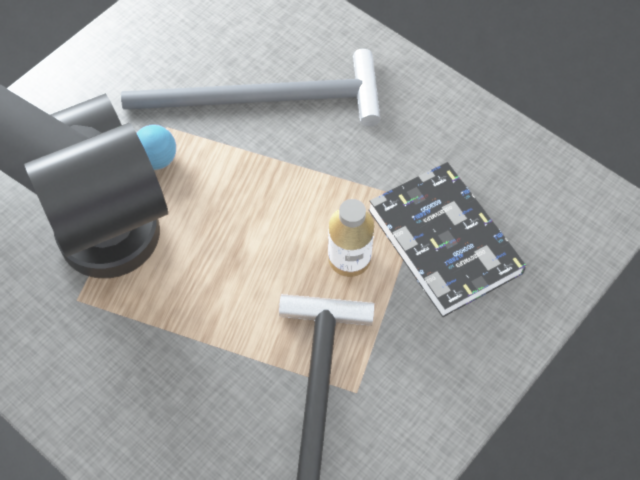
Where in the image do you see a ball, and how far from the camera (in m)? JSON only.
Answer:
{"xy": [158, 145], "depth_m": 1.187}

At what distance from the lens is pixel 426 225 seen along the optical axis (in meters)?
1.165

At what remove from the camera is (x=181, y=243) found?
1179 millimetres

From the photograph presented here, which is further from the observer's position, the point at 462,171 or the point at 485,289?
the point at 462,171

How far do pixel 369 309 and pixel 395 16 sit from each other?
4.971 ft

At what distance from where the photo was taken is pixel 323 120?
1.270 m

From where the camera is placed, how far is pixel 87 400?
1082 millimetres

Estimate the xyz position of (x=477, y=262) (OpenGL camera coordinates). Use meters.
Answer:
(0.189, -0.027, -1.140)

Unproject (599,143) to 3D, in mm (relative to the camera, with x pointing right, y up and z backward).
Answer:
(668, 231, -2273)

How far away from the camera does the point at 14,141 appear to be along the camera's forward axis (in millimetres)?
903

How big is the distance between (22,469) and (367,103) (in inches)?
43.97

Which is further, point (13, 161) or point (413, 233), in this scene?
point (413, 233)

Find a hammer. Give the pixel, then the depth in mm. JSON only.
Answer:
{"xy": [320, 367], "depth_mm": 1074}

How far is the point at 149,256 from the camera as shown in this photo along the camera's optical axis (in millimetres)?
1163

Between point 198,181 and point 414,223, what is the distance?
0.283m

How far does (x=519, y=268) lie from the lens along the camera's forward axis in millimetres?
1137

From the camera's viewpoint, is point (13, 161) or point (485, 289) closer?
point (13, 161)

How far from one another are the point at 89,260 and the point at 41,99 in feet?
0.937

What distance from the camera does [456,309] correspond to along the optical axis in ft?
3.724
